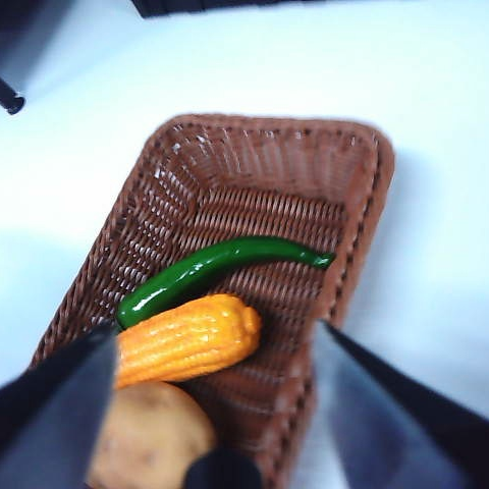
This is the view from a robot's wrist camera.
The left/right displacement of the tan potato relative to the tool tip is 10 millimetres to the left.
